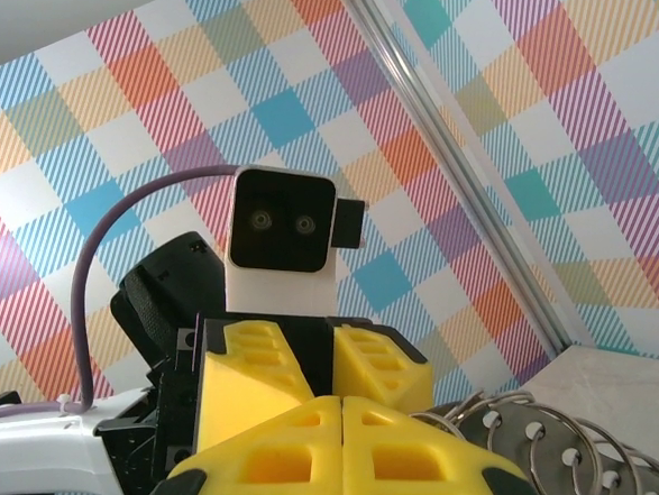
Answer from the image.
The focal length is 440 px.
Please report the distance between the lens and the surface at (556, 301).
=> 83.7 centimetres
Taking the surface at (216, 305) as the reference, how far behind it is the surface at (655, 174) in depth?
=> 28.9 centimetres
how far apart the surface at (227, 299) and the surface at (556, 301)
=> 81.4 centimetres
